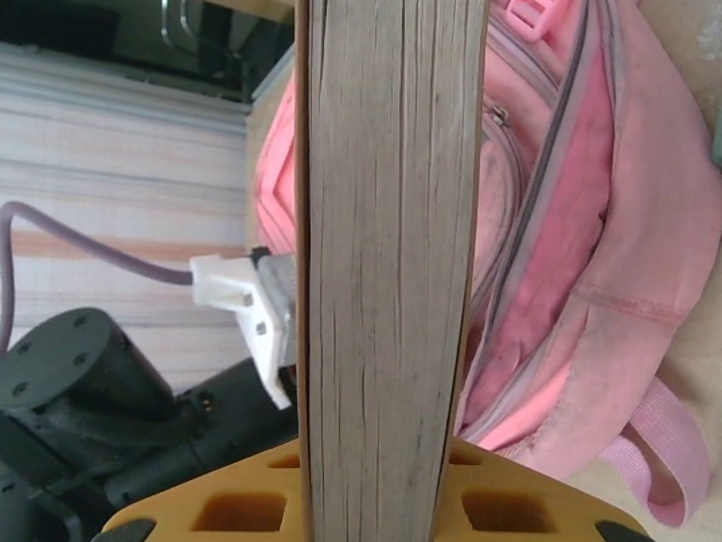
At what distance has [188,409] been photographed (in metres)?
0.279

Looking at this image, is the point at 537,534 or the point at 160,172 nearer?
the point at 537,534

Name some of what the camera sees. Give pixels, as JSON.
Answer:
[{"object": "bag", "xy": [617, 246]}]

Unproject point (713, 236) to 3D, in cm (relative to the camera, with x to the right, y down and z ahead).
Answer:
(16.5, -1.6, 24.3)

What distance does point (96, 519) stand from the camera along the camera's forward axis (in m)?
0.266

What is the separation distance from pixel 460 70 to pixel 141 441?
0.250 metres

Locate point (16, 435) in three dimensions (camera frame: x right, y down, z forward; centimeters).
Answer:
(-15.2, 7.2, 23.5)

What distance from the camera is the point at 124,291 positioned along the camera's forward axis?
823 mm

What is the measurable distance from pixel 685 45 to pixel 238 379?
0.952ft

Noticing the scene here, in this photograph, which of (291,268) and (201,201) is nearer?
(291,268)

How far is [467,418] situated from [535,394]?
3.9 centimetres

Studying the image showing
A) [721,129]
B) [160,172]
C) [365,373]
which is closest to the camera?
[365,373]

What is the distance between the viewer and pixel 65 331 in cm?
25.6

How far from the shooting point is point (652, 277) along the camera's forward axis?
0.245 meters

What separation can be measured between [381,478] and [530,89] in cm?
28.7

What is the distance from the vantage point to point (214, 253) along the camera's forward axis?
89.6 centimetres

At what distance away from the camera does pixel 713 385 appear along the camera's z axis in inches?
9.60

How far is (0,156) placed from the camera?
2.474 feet
